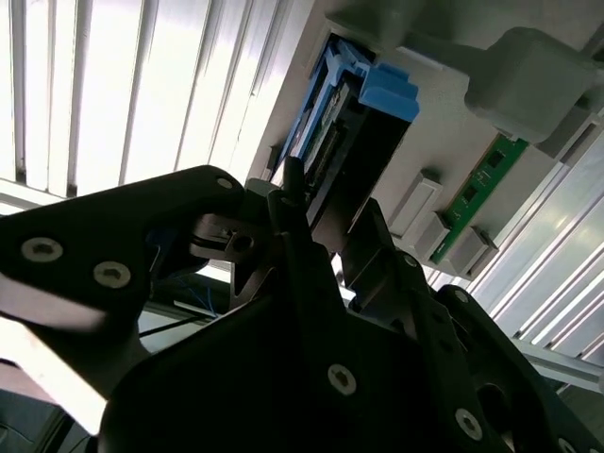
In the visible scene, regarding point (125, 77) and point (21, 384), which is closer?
point (21, 384)

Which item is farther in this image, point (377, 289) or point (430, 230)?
point (430, 230)

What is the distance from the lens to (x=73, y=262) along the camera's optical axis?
0.219 feet

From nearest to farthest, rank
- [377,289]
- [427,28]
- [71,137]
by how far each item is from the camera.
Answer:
[377,289] → [427,28] → [71,137]

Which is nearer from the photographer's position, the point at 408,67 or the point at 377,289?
the point at 377,289

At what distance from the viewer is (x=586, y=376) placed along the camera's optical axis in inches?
15.77

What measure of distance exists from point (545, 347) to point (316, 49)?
37.2 centimetres

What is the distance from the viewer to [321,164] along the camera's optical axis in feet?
0.419

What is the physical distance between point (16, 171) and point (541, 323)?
0.490 meters

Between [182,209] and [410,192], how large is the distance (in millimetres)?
222

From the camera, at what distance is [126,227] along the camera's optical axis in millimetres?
79

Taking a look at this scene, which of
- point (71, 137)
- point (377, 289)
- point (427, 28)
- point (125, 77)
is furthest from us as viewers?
point (71, 137)

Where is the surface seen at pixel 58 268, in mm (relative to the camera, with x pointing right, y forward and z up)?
(-42, 65, -8)

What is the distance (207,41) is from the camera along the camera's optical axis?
0.245 metres

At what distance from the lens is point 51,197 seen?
12.11 inches

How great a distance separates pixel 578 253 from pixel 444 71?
0.208 meters

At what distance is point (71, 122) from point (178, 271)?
9.08 inches

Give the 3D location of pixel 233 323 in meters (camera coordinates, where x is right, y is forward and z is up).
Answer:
(-0.014, 0.076, -0.020)

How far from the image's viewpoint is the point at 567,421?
85 mm

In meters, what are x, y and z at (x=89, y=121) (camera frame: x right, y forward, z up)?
(-0.157, 0.274, 0.076)

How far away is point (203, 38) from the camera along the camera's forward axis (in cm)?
24.3

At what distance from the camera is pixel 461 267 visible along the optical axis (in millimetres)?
301

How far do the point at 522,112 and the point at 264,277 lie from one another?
0.324ft
